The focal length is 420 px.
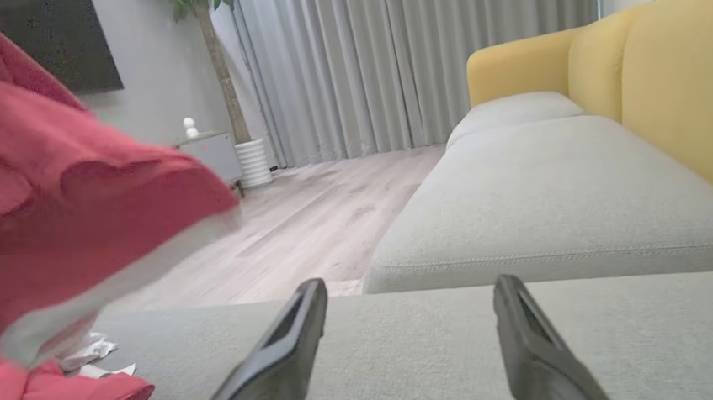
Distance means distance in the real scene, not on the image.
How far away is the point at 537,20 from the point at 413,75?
1.04 meters

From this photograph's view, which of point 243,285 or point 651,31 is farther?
point 243,285

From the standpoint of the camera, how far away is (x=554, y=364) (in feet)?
0.23

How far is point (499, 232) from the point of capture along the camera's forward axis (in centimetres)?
57.7

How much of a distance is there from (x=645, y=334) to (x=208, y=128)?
3.58 meters

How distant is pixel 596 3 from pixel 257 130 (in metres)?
2.91

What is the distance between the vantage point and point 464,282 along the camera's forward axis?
55.0 centimetres

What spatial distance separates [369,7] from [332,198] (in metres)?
1.88

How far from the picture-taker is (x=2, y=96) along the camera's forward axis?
0.810ft

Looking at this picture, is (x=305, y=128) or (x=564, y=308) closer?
(x=564, y=308)

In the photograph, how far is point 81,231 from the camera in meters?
0.23

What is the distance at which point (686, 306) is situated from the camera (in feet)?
0.93

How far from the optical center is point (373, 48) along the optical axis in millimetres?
3681

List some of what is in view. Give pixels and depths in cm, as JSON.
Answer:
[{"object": "garment", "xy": [18, 198], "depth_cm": 22.0}]

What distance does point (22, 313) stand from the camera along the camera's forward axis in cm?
21.3

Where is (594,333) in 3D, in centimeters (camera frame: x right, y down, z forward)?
(17.3, 9.6, 27.4)

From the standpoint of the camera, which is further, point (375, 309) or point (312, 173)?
point (312, 173)

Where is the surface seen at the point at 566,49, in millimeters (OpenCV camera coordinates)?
(1210, -875, 2394)
